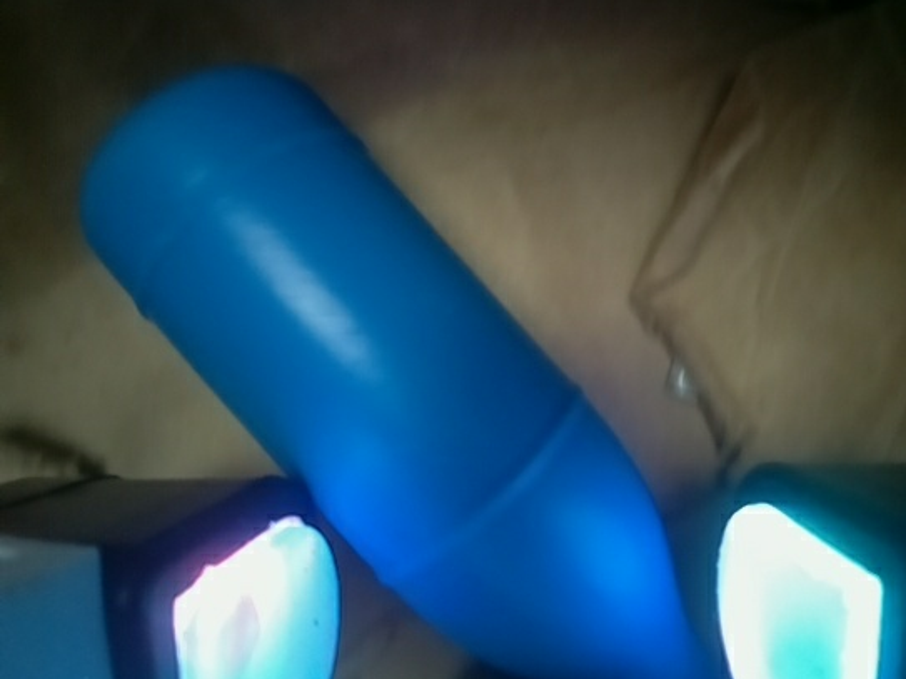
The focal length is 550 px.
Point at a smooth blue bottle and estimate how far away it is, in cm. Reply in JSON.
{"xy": [402, 416], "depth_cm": 6.5}
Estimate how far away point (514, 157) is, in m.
0.088
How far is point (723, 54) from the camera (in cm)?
8.5
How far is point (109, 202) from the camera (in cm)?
6.9
